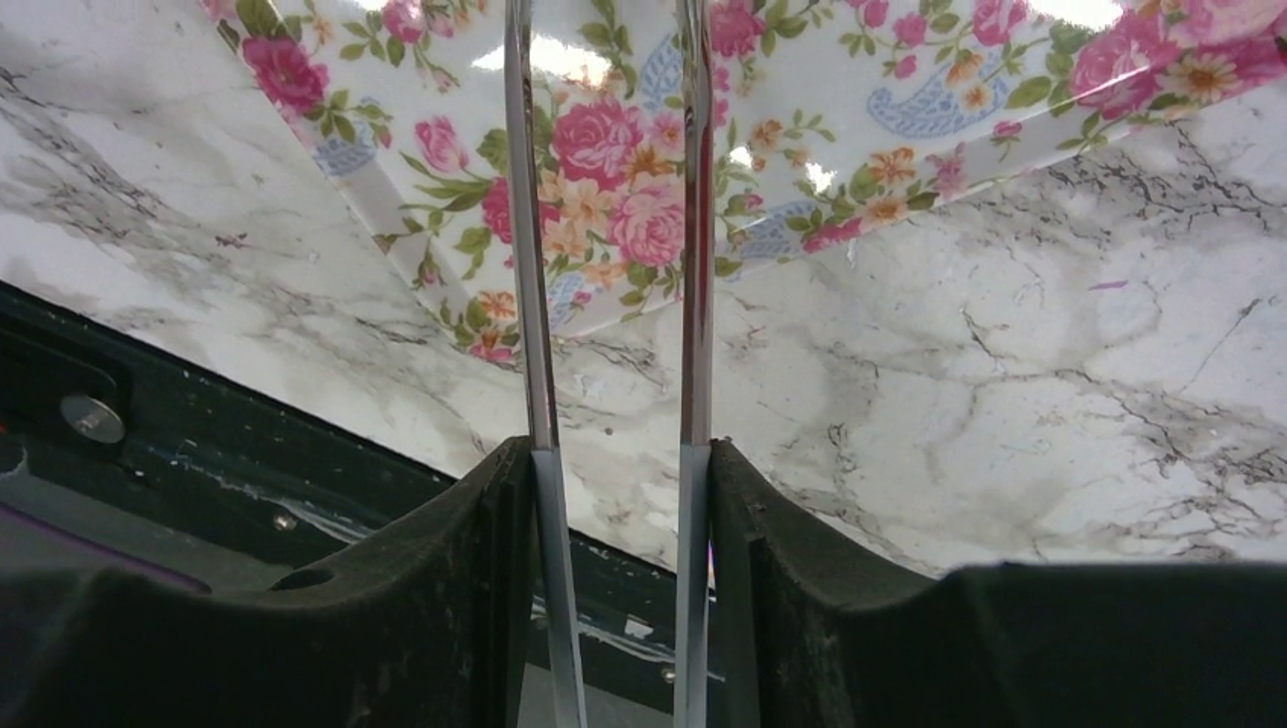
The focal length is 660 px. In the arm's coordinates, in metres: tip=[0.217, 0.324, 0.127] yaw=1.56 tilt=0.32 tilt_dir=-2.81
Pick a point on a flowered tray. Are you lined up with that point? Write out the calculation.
Flowered tray: at (900, 99)
Going straight down, the gripper lands at: (665, 258)
Gap right in the picture ≈ 0.072 m
Gap up in the picture ≈ 0.056 m
Picture right, in the arm's axes = (cos(yaw), sin(yaw)) = (cos(1.56), sin(1.56)) = (0.011, 1.000)
Picture up, in the arm's axes = (-sin(yaw), cos(yaw)) = (-1.000, 0.011)
Move = gap right · picture right + gap up · picture up = 0.072 · (0.011, 1.000) + 0.056 · (-1.000, 0.011) = (-0.055, 0.073) m
New position = tip + move = (0.217, 0.324) + (-0.055, 0.073) = (0.162, 0.397) m
Length of the move = √((-0.055)² + 0.073²) = 0.091 m
Lined up (within 0.02 m)? 0.091 ≥ 0.02, so no
